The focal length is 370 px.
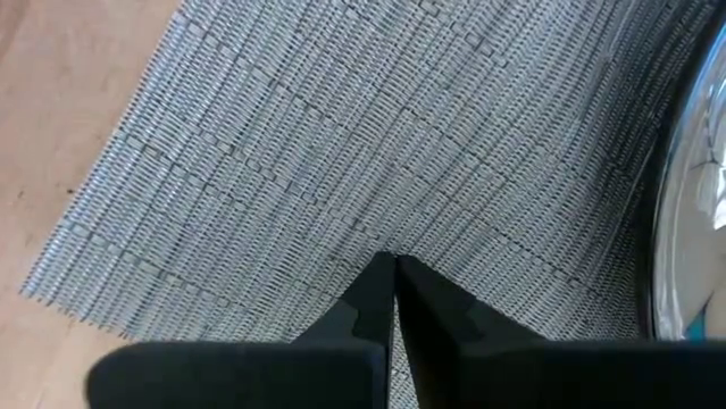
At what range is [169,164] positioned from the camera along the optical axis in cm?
8.4

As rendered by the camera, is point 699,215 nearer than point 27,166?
No

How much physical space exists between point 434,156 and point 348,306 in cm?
4.5

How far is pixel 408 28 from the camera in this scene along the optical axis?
0.086 m

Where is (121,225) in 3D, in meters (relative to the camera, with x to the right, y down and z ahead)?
(-0.056, 0.005, 0.085)

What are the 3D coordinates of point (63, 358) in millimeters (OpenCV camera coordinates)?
(-73, 37, 88)

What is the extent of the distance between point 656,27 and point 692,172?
41 millimetres

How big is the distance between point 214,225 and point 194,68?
0.117 ft

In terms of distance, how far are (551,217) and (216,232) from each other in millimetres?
90

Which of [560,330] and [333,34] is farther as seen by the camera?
[560,330]

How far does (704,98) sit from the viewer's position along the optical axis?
97 millimetres

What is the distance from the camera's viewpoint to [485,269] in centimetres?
10.3

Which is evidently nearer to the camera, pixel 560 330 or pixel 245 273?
pixel 245 273

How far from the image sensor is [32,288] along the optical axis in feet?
0.275

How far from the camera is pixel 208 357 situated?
3.4 cm

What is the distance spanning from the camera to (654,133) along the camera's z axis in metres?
0.102

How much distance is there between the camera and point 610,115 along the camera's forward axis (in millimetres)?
99

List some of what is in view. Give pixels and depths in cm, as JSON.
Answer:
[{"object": "mat", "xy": [374, 135], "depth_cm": 9.0}]
